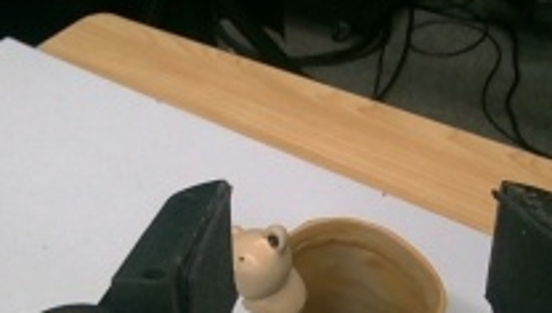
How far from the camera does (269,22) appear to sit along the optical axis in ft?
5.306

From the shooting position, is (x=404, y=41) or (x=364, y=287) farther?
(x=404, y=41)

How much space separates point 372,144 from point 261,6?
1230 millimetres

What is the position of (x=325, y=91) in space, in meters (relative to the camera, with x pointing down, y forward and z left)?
(-0.052, 0.476, -0.041)

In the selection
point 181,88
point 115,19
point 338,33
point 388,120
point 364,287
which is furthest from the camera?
point 338,33

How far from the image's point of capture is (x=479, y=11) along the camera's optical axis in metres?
1.795

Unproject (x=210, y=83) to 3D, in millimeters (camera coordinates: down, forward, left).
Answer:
(-61, 503, 54)

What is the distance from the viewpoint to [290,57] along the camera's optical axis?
1.654 metres

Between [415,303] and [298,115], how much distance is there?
0.790ft

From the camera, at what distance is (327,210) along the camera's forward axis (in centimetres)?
35.4

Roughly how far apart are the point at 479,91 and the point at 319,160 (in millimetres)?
1219

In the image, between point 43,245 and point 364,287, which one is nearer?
point 364,287

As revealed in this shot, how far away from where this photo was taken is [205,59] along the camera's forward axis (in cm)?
53.3

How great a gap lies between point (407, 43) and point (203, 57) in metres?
1.275

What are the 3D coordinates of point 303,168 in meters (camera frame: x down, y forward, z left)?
(0.008, 0.384, -0.019)

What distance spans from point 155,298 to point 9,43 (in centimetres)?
54.9

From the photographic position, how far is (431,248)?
321mm

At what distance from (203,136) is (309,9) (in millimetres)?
1299

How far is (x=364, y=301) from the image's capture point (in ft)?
0.876

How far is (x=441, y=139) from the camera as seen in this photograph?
418mm

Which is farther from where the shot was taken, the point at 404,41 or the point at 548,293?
the point at 404,41

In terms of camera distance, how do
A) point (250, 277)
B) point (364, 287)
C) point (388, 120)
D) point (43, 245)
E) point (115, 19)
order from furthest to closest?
point (115, 19) > point (388, 120) > point (43, 245) > point (364, 287) > point (250, 277)

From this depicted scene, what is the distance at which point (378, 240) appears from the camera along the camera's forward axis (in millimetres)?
240
